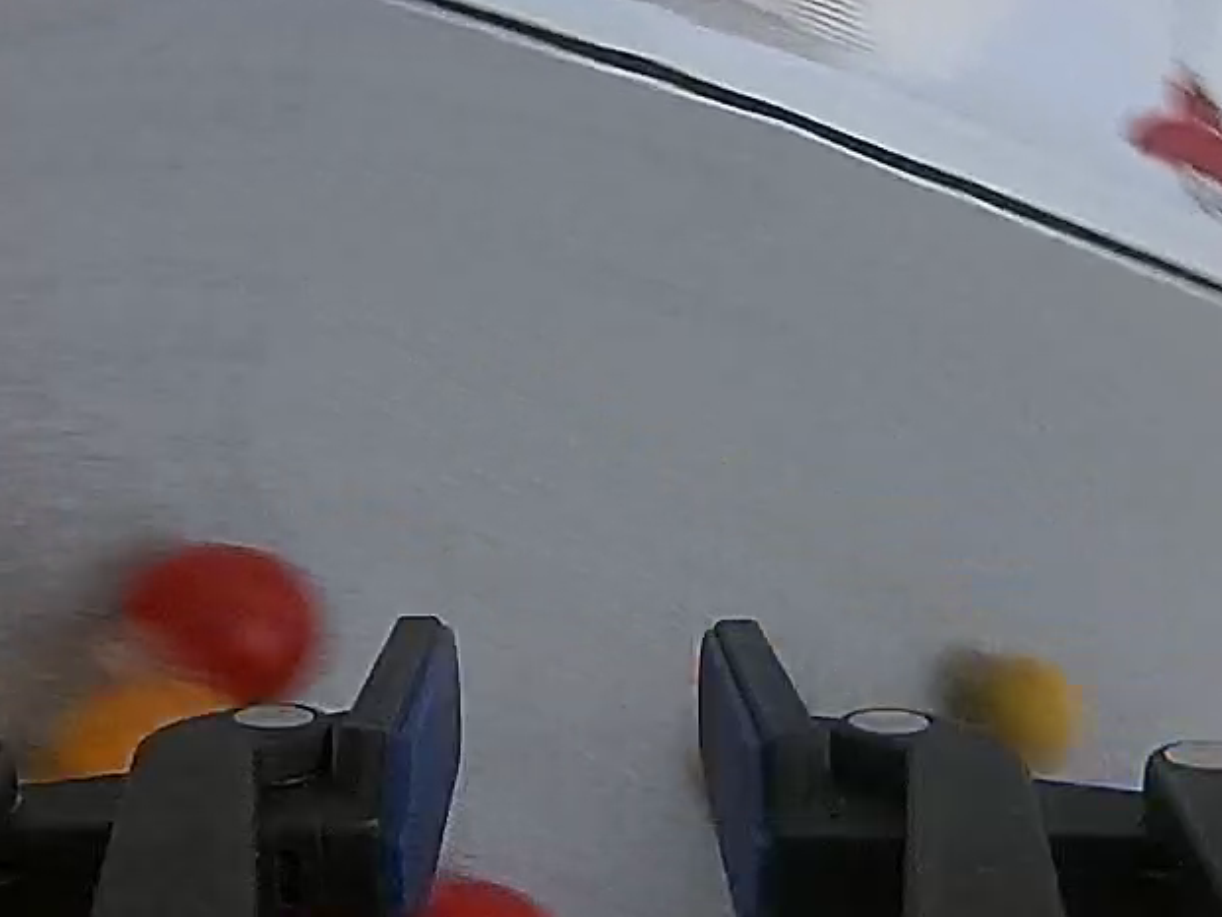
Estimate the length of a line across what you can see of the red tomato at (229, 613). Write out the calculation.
Physical span ≈ 3.1 cm
Edge pixels: (143, 568), (310, 657)
Span in pixels = √((310 - 143)² + (657 - 568)²) = 189 px
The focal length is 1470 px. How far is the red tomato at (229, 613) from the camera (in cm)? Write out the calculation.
Distance from the camera = focal length × physical span / span in pixels = 1470 × 3.1 / 189 = 24.1 cm
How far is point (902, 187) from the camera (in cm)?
40.6
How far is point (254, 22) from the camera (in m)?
0.325
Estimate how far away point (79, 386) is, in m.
0.261
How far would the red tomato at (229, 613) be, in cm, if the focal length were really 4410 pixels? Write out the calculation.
Distance from the camera = focal length × physical span / span in pixels = 4410 × 3.1 / 189 = 72.3 cm
